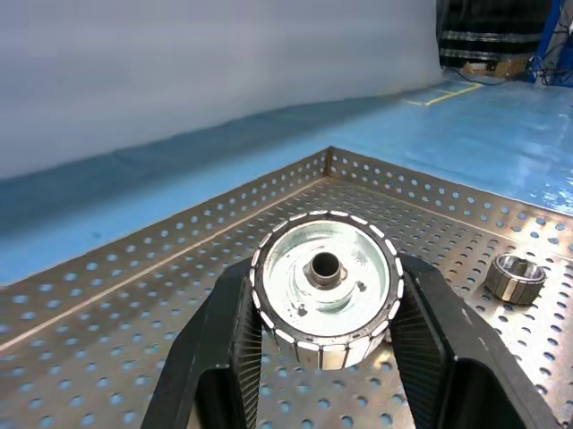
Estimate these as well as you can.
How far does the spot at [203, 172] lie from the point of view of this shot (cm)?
48.1
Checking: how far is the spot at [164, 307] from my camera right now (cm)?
26.9
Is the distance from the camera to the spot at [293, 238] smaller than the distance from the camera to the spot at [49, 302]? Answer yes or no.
Yes.
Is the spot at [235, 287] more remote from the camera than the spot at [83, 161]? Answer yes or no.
No.
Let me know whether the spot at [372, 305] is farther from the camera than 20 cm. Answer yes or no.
No.
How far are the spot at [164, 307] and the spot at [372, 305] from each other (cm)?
22.7
